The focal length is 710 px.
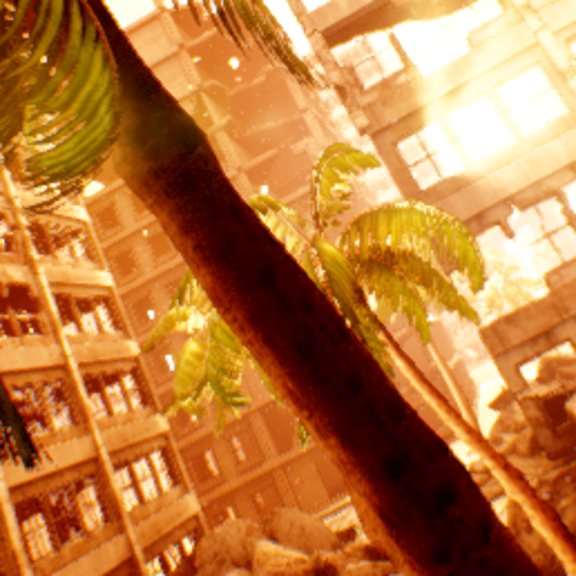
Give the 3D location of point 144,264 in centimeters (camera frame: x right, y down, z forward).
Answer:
(-866, -193, 4449)

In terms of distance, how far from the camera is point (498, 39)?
16.9m

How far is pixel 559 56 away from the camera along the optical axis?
646 inches

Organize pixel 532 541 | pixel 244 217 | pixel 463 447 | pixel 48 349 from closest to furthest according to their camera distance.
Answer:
1. pixel 244 217
2. pixel 532 541
3. pixel 48 349
4. pixel 463 447

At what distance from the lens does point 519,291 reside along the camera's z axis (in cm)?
4726

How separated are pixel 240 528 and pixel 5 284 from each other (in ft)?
34.6

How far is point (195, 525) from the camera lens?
28416 millimetres

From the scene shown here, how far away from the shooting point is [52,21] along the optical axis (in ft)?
7.36

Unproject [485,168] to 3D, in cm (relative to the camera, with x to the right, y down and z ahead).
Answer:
(484, -302, 1705)

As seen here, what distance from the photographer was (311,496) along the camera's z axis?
4141 centimetres

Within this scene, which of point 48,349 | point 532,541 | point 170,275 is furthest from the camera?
point 170,275

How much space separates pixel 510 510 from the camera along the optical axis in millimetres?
15838

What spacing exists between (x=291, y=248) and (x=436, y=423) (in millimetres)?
38759

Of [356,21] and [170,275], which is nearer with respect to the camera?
[356,21]

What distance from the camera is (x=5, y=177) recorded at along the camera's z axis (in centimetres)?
2575

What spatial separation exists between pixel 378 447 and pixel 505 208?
50.7 ft

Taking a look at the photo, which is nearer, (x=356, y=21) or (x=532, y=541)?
(x=532, y=541)

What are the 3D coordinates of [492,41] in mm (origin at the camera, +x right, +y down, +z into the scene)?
(5169, -6257, 16900)

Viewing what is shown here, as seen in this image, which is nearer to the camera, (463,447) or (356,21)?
(356,21)

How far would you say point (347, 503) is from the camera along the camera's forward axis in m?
32.4

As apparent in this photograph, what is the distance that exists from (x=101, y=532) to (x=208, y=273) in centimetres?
2220

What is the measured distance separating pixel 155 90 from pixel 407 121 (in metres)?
15.8

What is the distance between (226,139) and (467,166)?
2793cm
